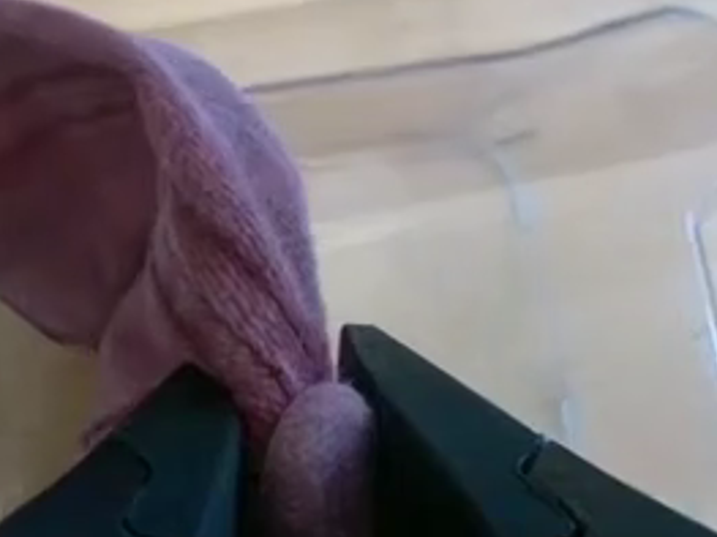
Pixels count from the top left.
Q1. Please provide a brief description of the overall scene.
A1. A dark two-jawed gripper is holding a bunched piece of purple-pink fabric at the lower left of the view. Behind it is a pale, cream-coloured background with what appear to be transparent, shiny edges and highlights. The image is somewhat blurry, so finer details are difficult to discern.

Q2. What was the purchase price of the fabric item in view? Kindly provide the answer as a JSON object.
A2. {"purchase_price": null, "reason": "The price of the fabric cannot be determined from the photo."}

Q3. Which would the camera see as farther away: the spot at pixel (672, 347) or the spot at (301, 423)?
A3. The spot at pixel (672, 347).

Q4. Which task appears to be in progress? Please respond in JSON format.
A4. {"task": "Gripping and handling a piece of cloth, possibly to move it or to wipe a surface"}

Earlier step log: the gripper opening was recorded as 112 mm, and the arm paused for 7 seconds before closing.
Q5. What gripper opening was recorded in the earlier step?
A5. It was 112 mm.

